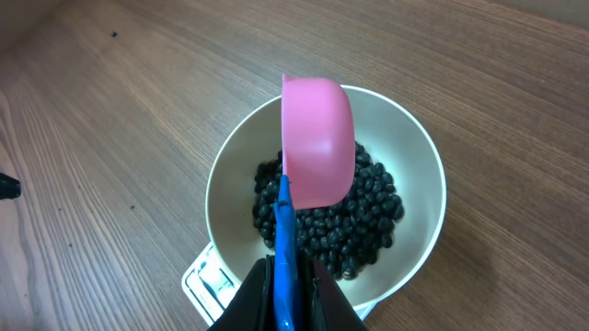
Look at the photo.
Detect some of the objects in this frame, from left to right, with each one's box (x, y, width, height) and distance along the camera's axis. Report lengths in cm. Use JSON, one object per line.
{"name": "white bowl", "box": [206, 86, 240, 223], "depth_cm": 23.7}
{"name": "black bean", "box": [342, 268, 15, 12], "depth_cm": 23.0}
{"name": "black bean", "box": [356, 153, 15, 13], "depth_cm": 26.2}
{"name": "black bean", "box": [377, 216, 17, 18], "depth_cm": 23.4}
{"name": "black bean", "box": [381, 234, 12, 14], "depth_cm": 23.1}
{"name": "black bean", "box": [381, 172, 12, 12], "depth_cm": 25.3}
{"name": "black bean", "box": [393, 204, 12, 17], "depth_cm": 23.8}

